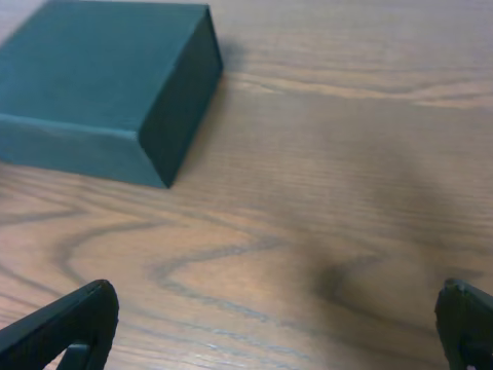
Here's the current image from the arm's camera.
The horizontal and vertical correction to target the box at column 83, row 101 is 16 cm to the left and 2 cm up.
